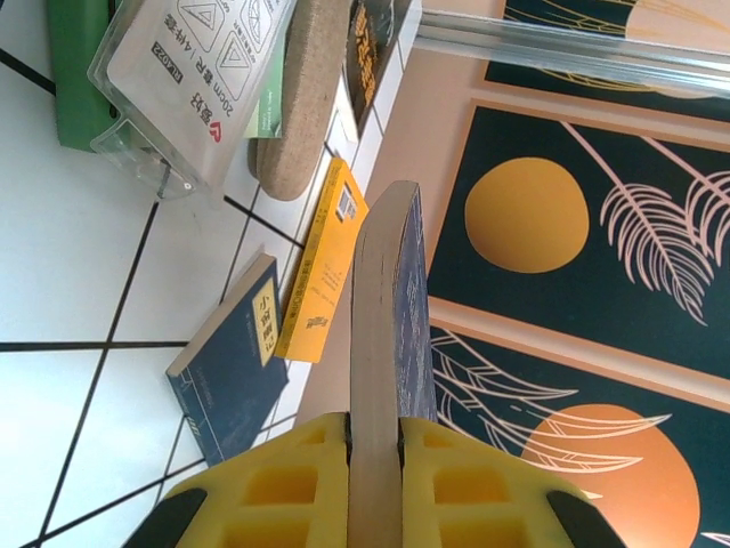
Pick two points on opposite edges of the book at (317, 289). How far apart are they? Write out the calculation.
Physical size ≈ 20.7 cm
Opposite edges: (296, 359), (352, 177)
Apparent size = √((352 − 296)² + (359 − 177)²) = 190 px
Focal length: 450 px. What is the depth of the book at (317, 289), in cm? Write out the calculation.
Depth = focal length × physical size / apparent size = 450 × 20.7 / 190 = 49.0 cm
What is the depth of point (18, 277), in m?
0.174
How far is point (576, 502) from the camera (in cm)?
6.1
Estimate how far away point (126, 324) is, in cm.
23.9
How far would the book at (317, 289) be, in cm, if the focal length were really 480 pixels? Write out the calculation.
Depth = focal length × physical size / apparent size = 480 × 20.7 / 190 = 52.3 cm
